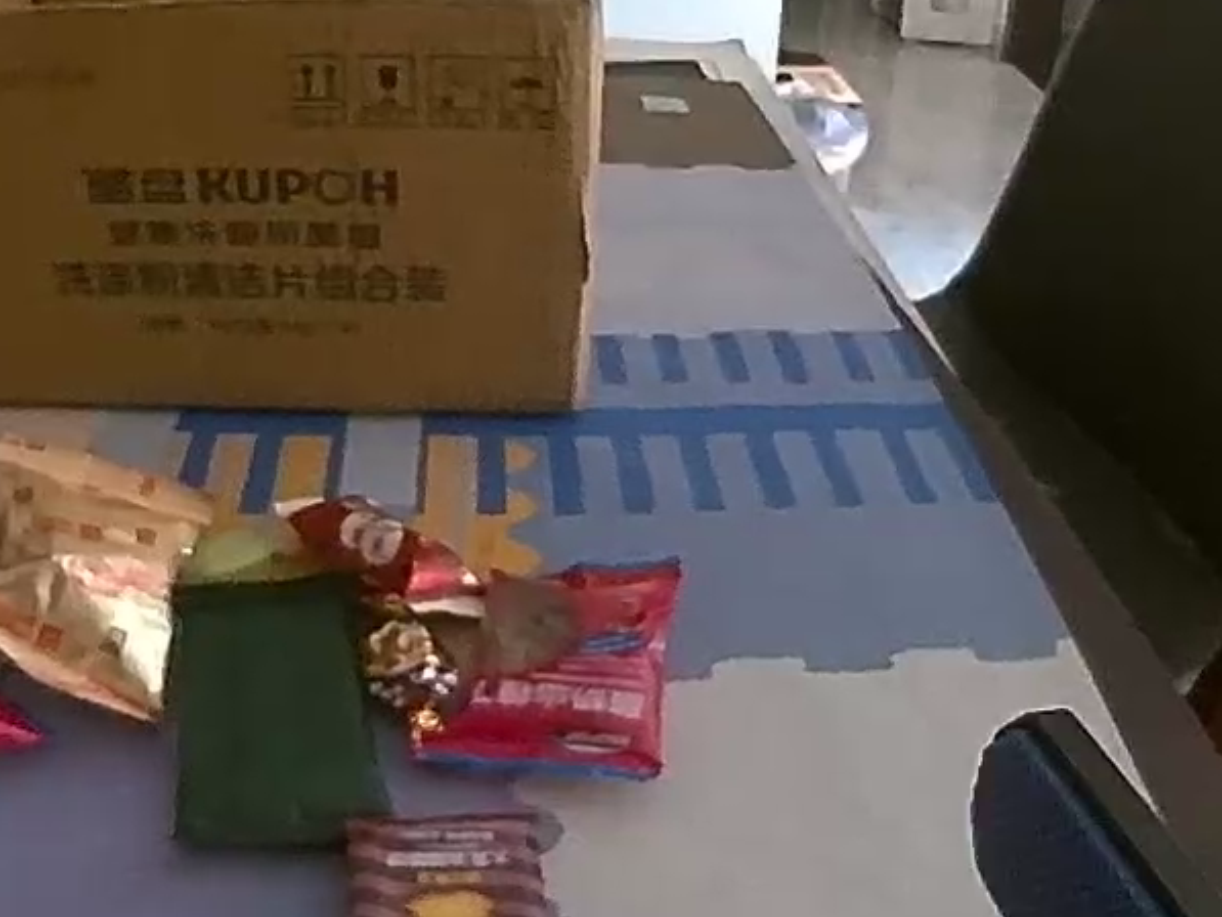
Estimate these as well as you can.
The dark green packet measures 5.0 cm across.
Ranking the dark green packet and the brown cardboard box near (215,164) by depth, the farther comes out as the brown cardboard box.
